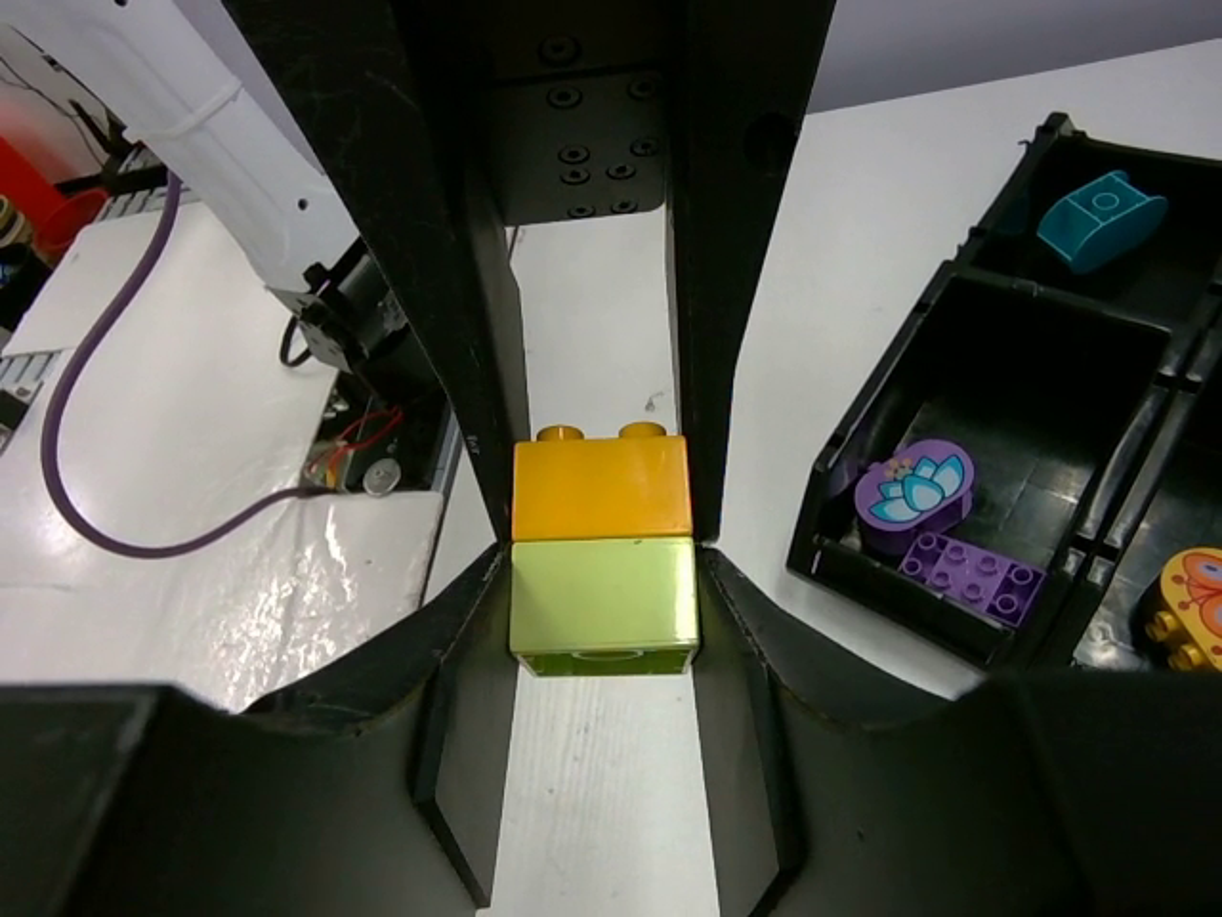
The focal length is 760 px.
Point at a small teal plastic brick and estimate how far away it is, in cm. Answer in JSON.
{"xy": [1100, 220], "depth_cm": 43.6}
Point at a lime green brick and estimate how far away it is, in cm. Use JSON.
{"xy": [600, 606], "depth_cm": 12.6}
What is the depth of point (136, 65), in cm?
34.9
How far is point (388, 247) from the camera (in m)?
0.12
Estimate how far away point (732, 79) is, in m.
0.10
